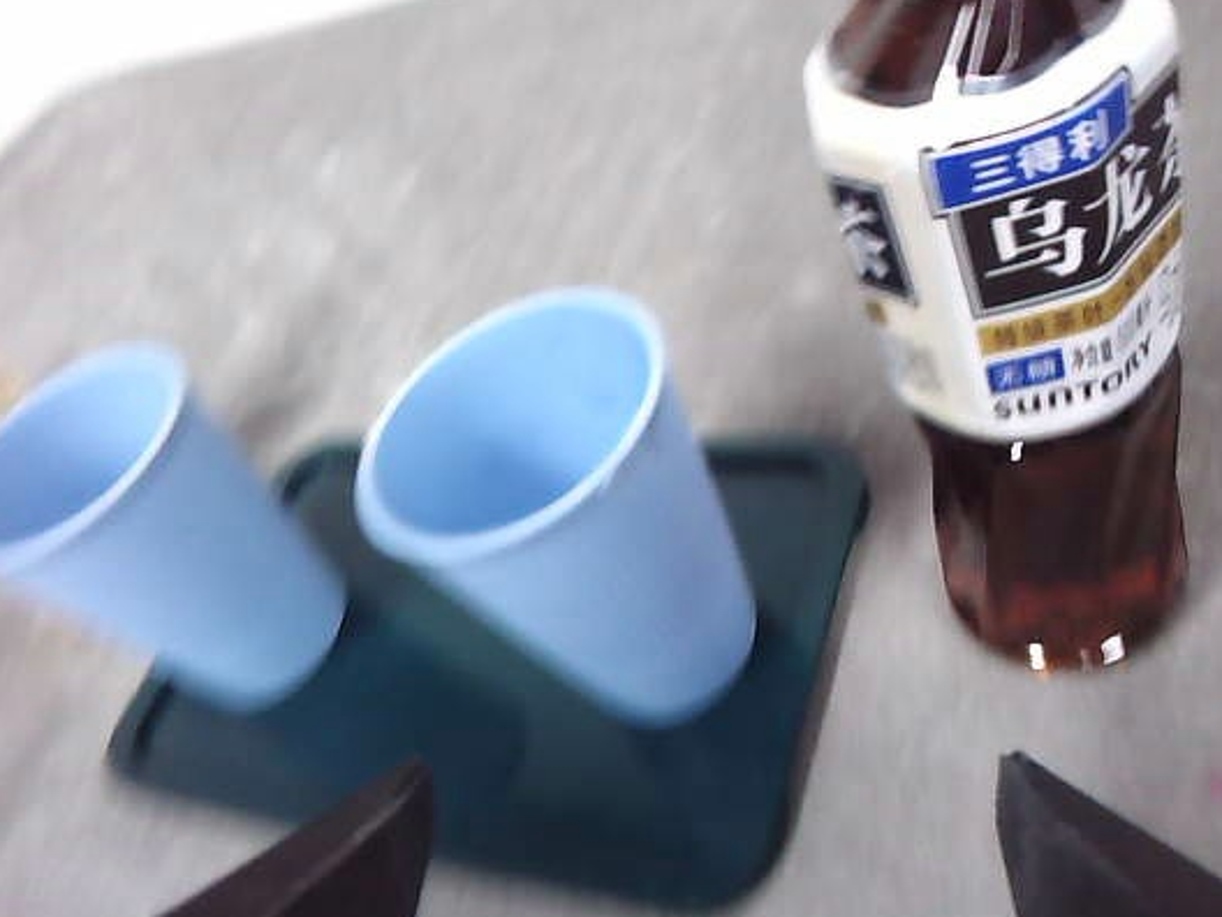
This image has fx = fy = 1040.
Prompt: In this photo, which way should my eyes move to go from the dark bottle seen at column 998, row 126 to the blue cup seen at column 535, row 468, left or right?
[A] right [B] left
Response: B

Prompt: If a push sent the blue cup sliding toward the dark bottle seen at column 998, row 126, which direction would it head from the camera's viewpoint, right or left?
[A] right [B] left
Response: A

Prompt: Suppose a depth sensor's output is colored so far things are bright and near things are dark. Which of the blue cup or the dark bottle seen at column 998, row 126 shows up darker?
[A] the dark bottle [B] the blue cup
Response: A

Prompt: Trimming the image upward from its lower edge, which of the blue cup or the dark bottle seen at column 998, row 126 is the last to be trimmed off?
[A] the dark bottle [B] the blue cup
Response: A

